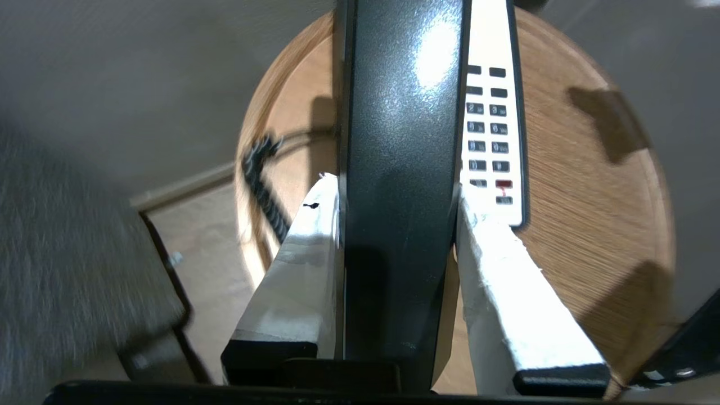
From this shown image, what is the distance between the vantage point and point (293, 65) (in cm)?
31.1

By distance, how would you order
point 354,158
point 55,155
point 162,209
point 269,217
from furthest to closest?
1. point 162,209
2. point 55,155
3. point 269,217
4. point 354,158

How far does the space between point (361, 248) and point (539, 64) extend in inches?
13.62

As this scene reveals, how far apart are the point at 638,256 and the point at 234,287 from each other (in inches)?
29.36

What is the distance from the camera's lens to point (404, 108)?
0.113 meters

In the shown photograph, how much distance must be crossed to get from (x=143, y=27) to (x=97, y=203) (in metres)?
0.283

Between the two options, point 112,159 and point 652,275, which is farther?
point 112,159

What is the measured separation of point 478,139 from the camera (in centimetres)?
28.8

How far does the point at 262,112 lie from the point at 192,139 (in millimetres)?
360

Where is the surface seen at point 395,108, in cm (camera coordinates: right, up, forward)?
(1.0, 3.1, 11.3)

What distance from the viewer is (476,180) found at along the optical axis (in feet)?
0.921

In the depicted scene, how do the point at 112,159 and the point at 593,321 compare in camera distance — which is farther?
the point at 112,159

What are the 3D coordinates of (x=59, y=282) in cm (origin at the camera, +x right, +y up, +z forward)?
(-26.5, -6.6, 31.7)

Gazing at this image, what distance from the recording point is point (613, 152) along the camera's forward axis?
358mm

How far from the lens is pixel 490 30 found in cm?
31.1

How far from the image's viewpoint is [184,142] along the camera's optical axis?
0.593 meters

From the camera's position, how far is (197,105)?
511mm

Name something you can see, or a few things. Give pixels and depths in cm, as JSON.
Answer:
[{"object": "handset", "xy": [402, 141], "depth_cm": 11.4}, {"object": "keypad", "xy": [487, 129], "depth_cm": 29.1}]
